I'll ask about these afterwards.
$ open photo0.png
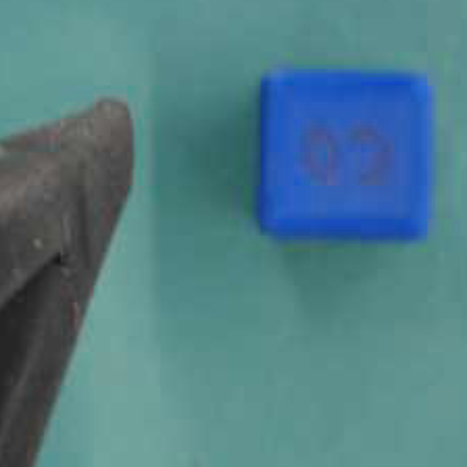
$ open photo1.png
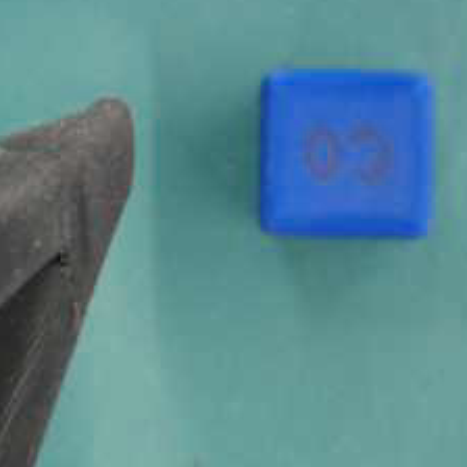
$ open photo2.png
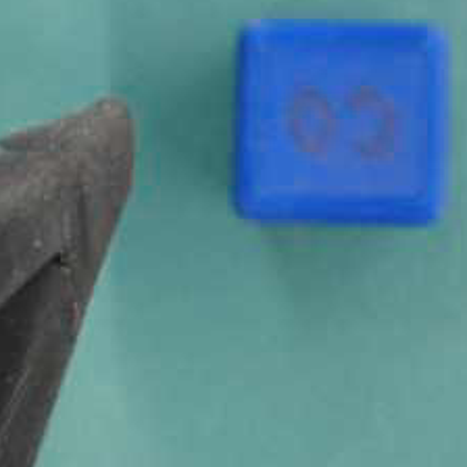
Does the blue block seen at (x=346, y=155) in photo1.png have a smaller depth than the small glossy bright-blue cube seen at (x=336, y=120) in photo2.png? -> no
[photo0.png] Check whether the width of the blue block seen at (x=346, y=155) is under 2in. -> yes
